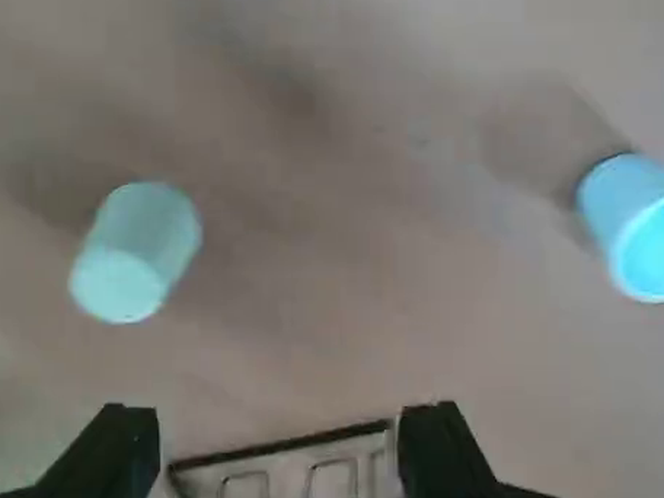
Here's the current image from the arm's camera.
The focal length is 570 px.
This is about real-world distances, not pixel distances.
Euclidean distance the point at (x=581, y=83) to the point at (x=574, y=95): 8 millimetres
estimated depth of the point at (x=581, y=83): 371 millimetres
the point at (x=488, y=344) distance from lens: 478 millimetres
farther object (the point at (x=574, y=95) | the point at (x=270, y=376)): the point at (x=270, y=376)
